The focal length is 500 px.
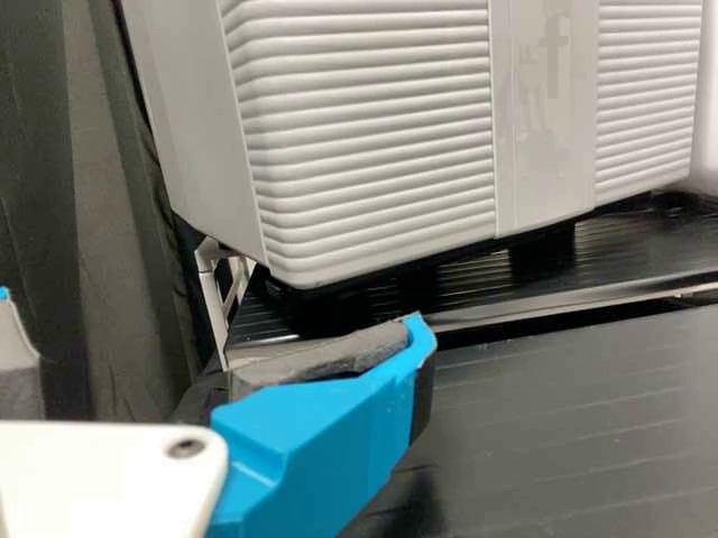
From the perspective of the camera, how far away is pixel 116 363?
96.5 centimetres

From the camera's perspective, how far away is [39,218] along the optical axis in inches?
34.23

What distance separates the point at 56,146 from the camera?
0.895m

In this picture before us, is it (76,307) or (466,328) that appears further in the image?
(76,307)

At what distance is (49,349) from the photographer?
0.866m

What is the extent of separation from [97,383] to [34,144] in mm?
440

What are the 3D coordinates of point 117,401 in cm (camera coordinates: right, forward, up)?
(-45.9, 97.9, -26.4)

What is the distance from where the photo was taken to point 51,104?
2.913 ft

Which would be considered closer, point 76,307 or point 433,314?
point 433,314

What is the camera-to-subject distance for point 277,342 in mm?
352

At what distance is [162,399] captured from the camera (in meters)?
0.980

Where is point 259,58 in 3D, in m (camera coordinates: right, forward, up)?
(-0.052, 0.275, 0.112)

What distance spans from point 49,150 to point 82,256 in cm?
19.1

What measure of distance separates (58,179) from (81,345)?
0.299 meters

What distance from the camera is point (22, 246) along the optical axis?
2.771 ft

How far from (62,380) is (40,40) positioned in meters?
0.591

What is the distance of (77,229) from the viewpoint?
920mm

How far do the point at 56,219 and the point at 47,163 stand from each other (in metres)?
0.099

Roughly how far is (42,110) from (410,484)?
952mm

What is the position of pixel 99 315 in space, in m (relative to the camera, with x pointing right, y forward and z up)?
(-0.475, 0.943, -0.094)
